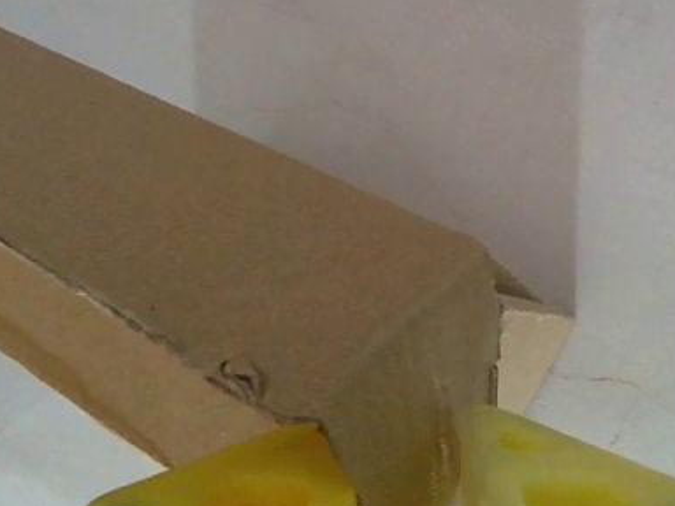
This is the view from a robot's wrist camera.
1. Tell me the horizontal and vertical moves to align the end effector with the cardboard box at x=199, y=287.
2.9 cm left; 2.0 cm up
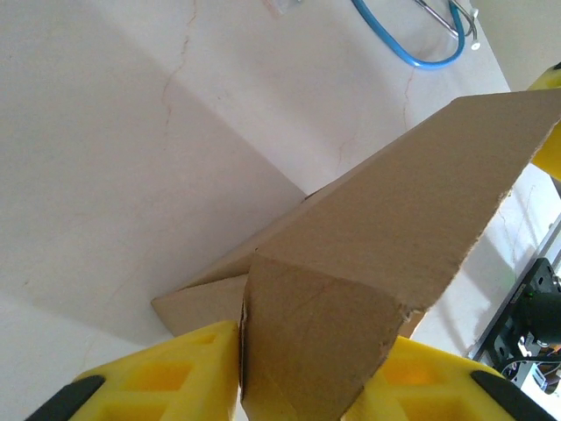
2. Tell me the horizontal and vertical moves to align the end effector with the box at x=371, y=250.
1.7 cm right; 3.3 cm up
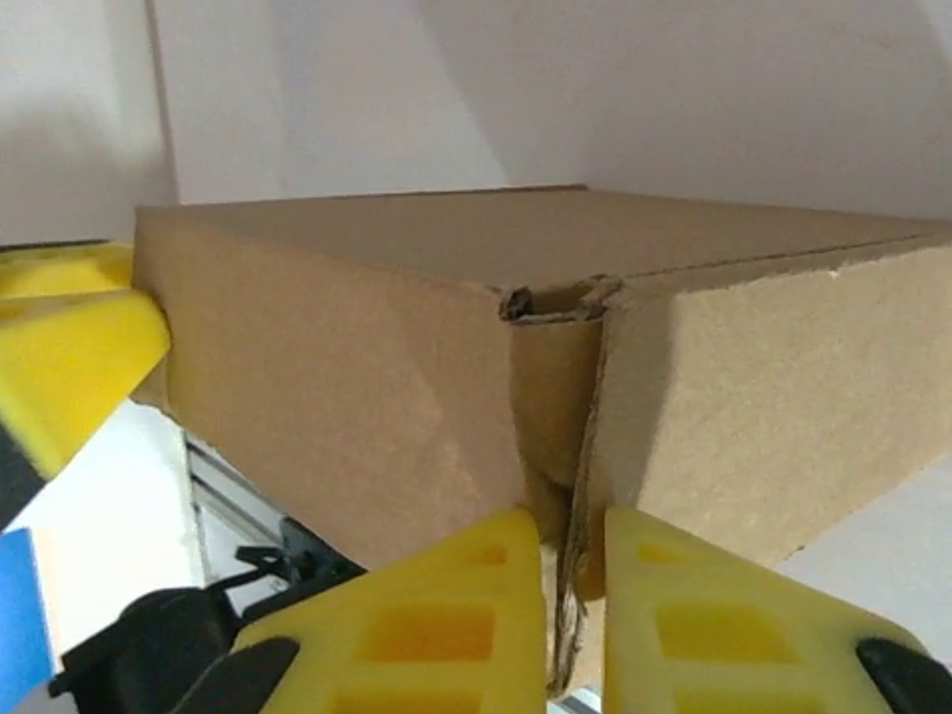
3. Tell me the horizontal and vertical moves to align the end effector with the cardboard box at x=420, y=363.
2.1 cm left; 1.6 cm up
